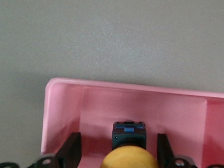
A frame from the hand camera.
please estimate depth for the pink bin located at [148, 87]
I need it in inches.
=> 5.3 inches
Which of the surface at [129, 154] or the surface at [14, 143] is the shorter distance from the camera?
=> the surface at [129, 154]
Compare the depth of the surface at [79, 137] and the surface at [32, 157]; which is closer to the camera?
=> the surface at [79, 137]
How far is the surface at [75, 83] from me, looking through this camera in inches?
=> 5.5 inches
